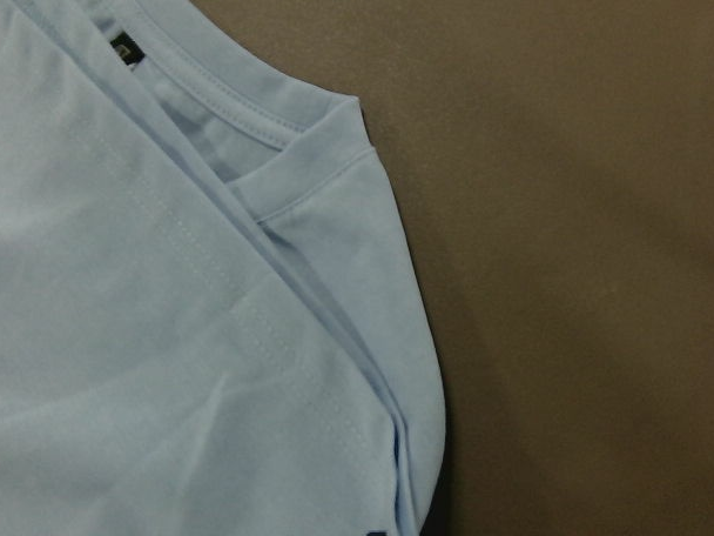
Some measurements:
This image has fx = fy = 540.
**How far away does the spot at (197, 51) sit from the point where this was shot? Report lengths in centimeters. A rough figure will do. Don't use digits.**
twenty centimetres

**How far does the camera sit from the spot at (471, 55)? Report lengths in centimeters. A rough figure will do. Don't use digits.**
eighteen centimetres

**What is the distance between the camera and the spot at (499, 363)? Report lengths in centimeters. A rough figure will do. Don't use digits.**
sixteen centimetres

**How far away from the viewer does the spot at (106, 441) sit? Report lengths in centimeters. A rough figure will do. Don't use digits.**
eighteen centimetres

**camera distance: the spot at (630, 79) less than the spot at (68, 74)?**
yep

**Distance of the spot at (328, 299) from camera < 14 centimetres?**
nope

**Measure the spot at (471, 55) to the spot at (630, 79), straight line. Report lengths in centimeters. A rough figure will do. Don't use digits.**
five centimetres

